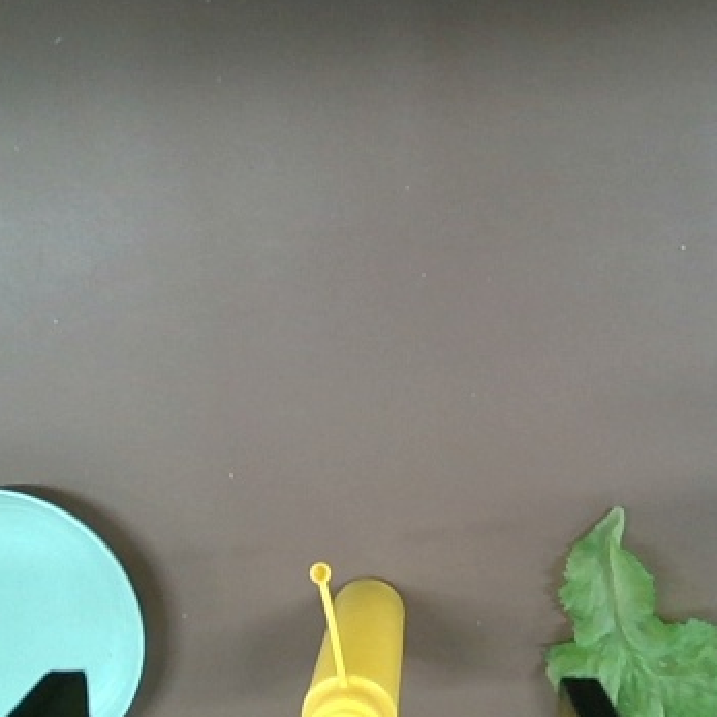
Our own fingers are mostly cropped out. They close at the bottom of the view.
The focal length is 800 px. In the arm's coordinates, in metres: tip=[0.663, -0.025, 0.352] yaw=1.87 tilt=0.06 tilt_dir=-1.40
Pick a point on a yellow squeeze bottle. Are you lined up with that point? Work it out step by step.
Yellow squeeze bottle: pixel (348, 715)
Spot straight below the gripper: (396, 438)
Gap right in the picture ≈ -0.018 m
Gap up in the picture ≈ -0.113 m
Picture right, in the arm's axes = (cos(yaw), sin(yaw)) = (cos(1.87), sin(1.87)) = (-0.295, 0.956)
Picture up, in the arm's axes = (-sin(yaw), cos(yaw)) = (-0.956, -0.295)
Move = gap right × picture right + gap up × picture up = -0.018 × (-0.295, 0.956) + (-0.113) × (-0.956, -0.295) = (0.113, 0.016) m
Target = tip + move = (0.663, -0.025) + (0.113, 0.016) = (0.776, -0.009) m
Length of the move = √(0.113² + 0.016²) = 0.114 m
Lined up (within 0.02 m)? 0.114 ≥ 0.02, so no
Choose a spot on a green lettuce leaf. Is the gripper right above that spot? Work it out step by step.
Green lettuce leaf: pixel (674, 674)
Spot straight below the gripper: (396, 438)
Gap right in the picture ≈ 0.179 m
Gap up in the picture ≈ -0.155 m
Picture right, in the arm's axes = (cos(yaw), sin(yaw)) = (cos(1.87), sin(1.87)) = (-0.295, 0.956)
Picture up, in the arm's axes = (-sin(yaw), cos(yaw)) = (-0.956, -0.295)
Move = gap right × picture right + gap up × picture up = 0.179 × (-0.295, 0.956) + (-0.155) × (-0.956, -0.295) = (0.095, 0.217) m
Target = tip + move = (0.663, -0.025) + (0.095, 0.217) = (0.758, 0.192) m
Length of the move = √(0.095² + 0.217²) = 0.237 m
Lined up (within 0.02 m)? 0.237 ≥ 0.02, so no
